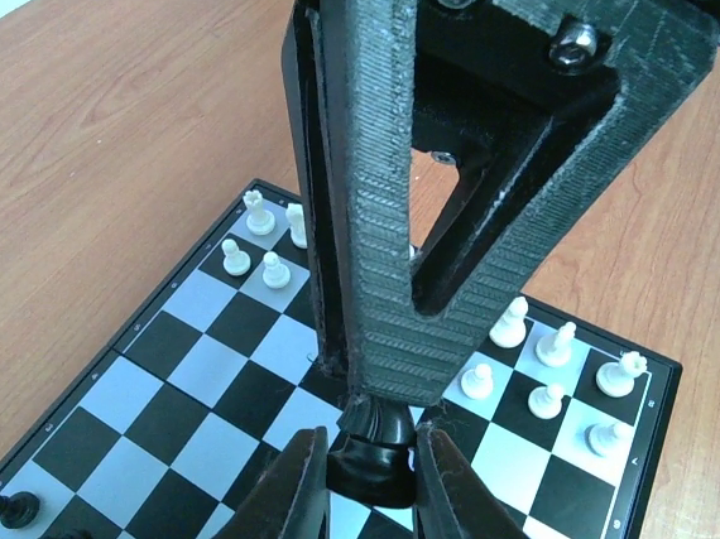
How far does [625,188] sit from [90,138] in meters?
0.40

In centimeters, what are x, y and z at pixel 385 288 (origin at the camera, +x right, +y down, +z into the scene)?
(0.4, 0.3, 8.0)

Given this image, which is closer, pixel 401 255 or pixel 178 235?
pixel 401 255

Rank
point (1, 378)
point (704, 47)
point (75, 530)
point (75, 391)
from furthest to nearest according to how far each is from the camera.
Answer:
point (1, 378) → point (75, 391) → point (75, 530) → point (704, 47)

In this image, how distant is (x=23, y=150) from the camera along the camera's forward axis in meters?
0.39

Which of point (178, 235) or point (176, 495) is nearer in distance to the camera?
point (176, 495)

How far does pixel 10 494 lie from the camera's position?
0.23m

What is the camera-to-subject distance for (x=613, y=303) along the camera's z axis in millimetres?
293

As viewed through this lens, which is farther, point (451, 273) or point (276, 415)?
point (276, 415)

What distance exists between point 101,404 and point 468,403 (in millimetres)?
190

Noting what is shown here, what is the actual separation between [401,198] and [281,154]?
312mm

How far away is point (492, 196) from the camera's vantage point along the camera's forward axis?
0.09 metres

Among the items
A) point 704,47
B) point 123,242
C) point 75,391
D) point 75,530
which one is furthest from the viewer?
point 123,242

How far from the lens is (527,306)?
0.28 m

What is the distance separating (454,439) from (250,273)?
150mm

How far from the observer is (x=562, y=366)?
0.842ft

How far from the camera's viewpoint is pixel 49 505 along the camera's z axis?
229mm

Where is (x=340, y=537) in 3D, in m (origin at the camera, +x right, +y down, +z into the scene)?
(-0.009, 0.120, 0.216)

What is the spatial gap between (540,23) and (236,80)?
394 mm

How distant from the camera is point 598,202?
33.7 cm

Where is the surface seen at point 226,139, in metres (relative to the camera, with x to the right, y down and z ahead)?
(-0.102, -0.100, 0.384)

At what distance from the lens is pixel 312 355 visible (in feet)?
0.87

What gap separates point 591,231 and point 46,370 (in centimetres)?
34.7
